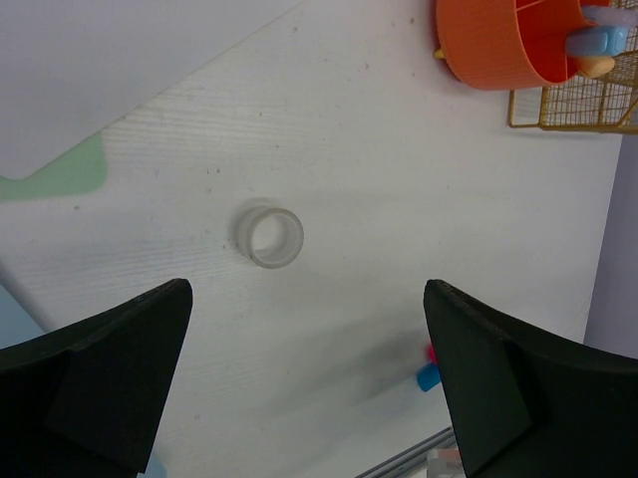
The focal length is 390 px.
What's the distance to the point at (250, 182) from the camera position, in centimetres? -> around 30.5 cm
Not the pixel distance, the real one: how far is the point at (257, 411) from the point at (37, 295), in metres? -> around 0.203 m
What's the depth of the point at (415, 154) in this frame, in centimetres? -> around 39.9 cm
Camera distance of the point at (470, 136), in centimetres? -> around 44.2 cm
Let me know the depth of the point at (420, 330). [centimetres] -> around 45.9 cm
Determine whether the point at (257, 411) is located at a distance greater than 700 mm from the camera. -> no
